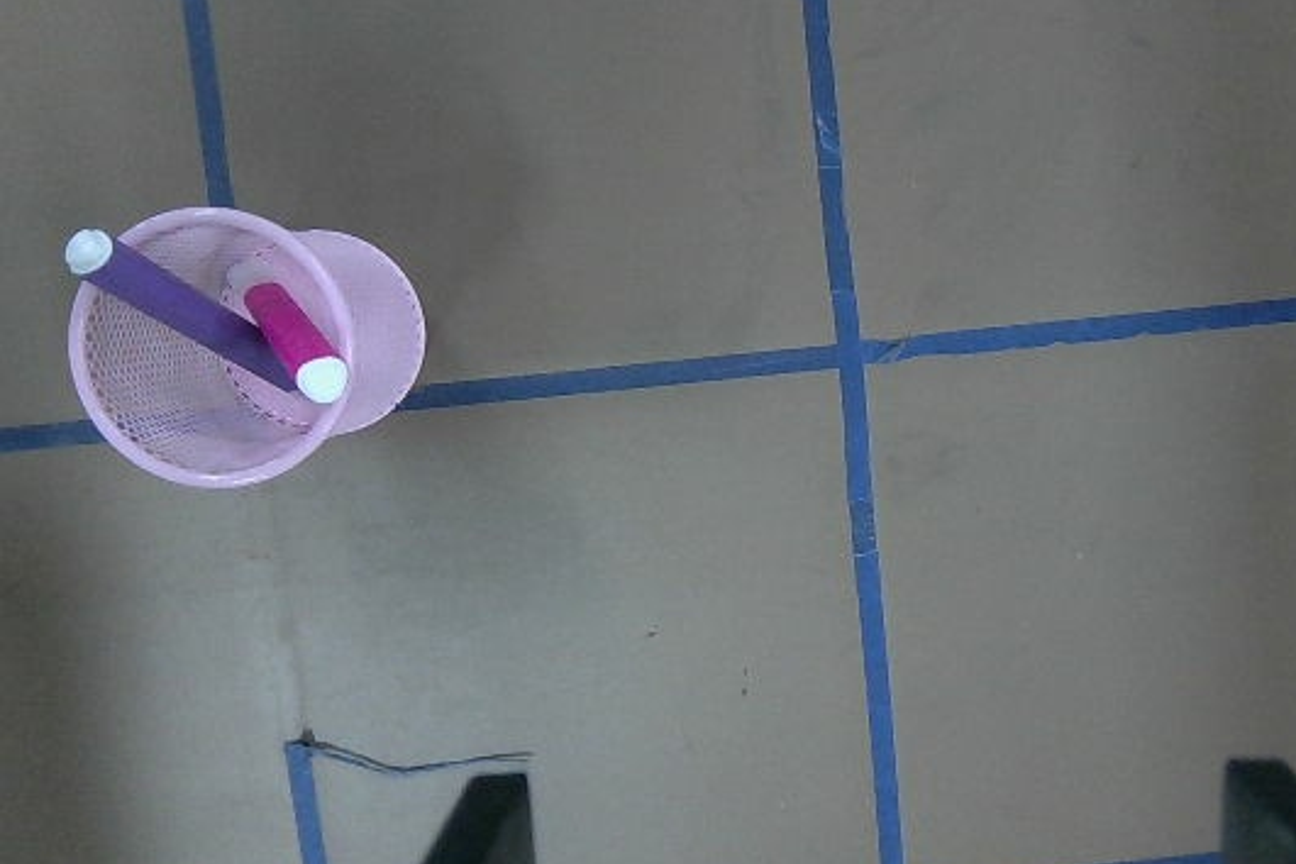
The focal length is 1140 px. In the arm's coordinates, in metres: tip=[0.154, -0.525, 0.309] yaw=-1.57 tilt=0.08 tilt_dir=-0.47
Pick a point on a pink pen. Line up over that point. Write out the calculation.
Pink pen: pixel (306, 352)
Spot straight below the gripper: (792, 489)
Offset right in the image ≈ -0.157 m
Offset up in the image ≈ 0.062 m
Image right, in the arm's axes = (cos(yaw), sin(yaw)) = (cos(-1.57), sin(-1.57)) = (0.001, -1.000)
Image up, in the arm's axes = (-sin(yaw), cos(yaw)) = (1.000, 0.001)
Move = offset right × image right + offset up × image up = -0.157 × (0.001, -1.000) + 0.062 × (1.000, 0.001) = (0.062, 0.157) m
Target = tip + move = (0.154, -0.525) + (0.062, 0.157) = (0.216, -0.368) m
Distance to move = √(0.062² + 0.157²) = 0.169 m
Lined up to begin with (within 0.02 m)? 0.169 ≥ 0.02, so no
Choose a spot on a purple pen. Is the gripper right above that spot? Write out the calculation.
Purple pen: pixel (101, 259)
Spot straight below the gripper: (792, 489)
Offset right in the image ≈ -0.200 m
Offset up in the image ≈ 0.090 m
Image right, in the arm's axes = (cos(yaw), sin(yaw)) = (cos(-1.57), sin(-1.57)) = (0.001, -1.000)
Image up, in the arm's axes = (-sin(yaw), cos(yaw)) = (1.000, 0.001)
Move = offset right × image right + offset up × image up = -0.200 × (0.001, -1.000) + 0.090 × (1.000, 0.001) = (0.090, 0.200) m
Target = tip + move = (0.154, -0.525) + (0.090, 0.200) = (0.244, -0.325) m
Distance to move = √(0.090² + 0.200²) = 0.219 m
Lined up (within 0.02 m)? 0.219 ≥ 0.02, so no
